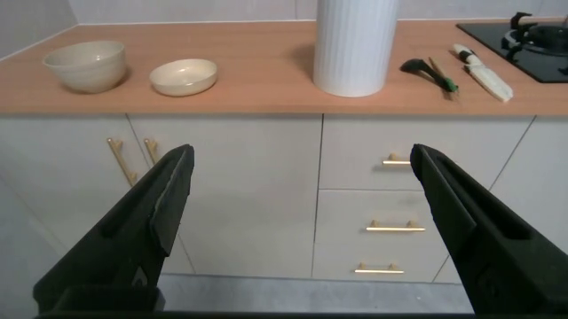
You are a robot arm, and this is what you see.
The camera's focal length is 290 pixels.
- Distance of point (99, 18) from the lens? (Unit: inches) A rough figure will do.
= 38
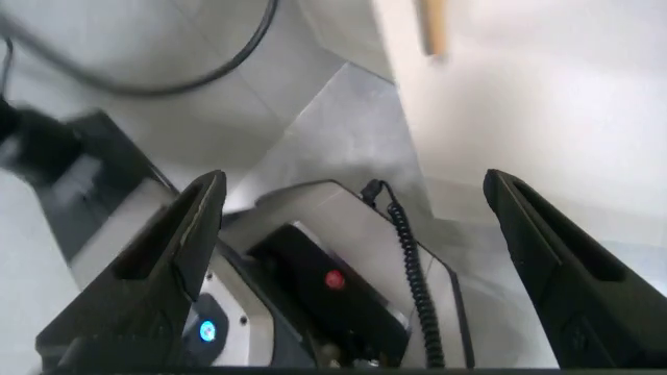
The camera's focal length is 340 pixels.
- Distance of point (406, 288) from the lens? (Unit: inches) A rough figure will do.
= 23
